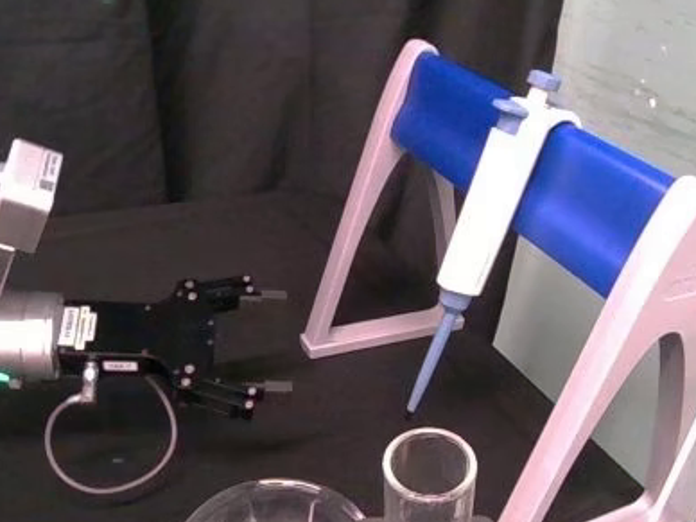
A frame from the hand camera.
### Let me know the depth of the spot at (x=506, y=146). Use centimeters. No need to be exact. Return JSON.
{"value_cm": 41}

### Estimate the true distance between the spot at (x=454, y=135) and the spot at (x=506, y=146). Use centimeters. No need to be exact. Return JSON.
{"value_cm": 9}

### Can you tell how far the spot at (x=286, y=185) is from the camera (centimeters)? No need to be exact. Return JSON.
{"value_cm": 96}

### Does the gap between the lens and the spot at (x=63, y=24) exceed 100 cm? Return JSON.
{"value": false}

